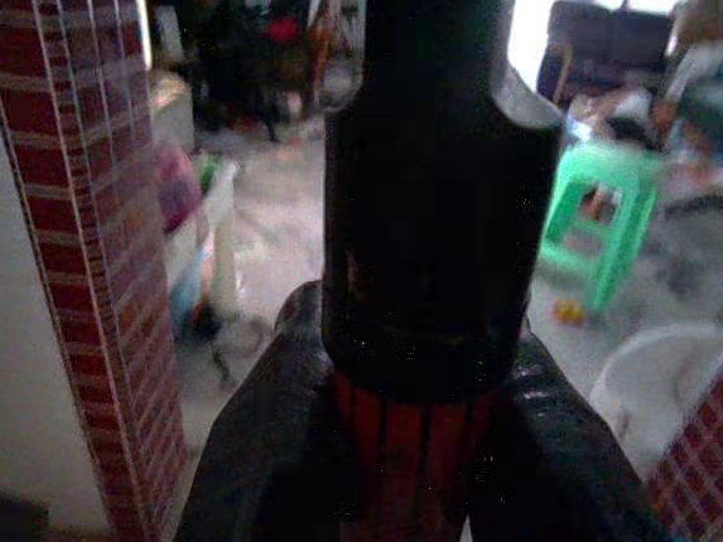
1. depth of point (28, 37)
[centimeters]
Roughly 42.9 cm from the viewpoint.
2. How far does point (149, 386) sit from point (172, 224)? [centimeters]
Somewhere around 29.3 cm.
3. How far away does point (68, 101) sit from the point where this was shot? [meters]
It's 0.461 m away.
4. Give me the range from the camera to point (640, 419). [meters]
Roughly 1.010 m.
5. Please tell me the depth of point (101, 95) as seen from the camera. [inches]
20.0 in or so.
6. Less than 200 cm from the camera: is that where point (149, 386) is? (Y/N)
Y
